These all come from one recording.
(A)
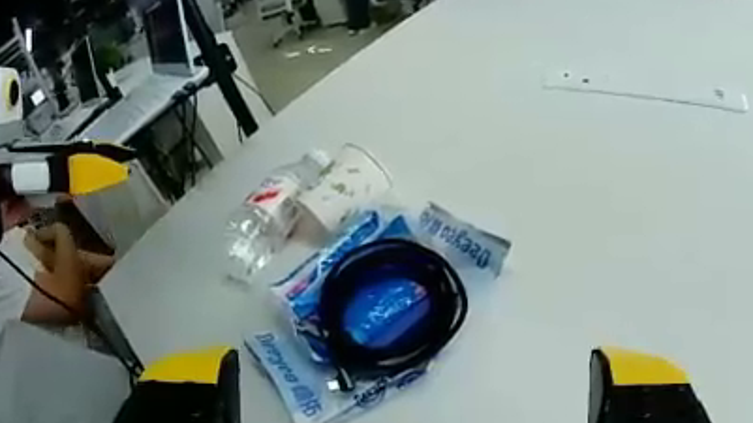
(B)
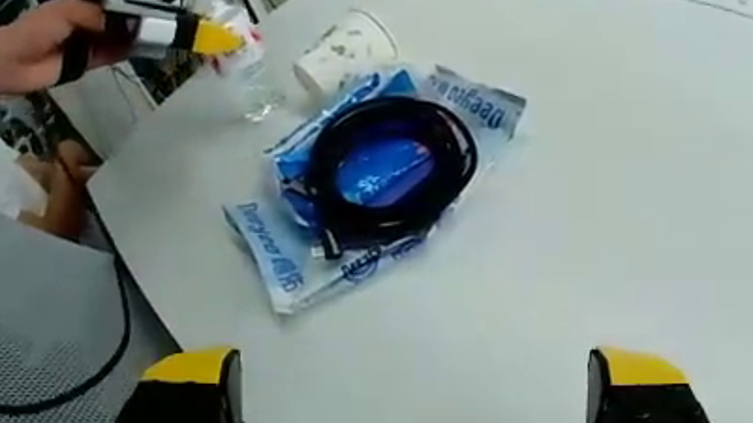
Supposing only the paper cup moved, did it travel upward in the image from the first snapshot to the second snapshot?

Yes.

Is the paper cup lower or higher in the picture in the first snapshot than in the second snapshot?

Lower.

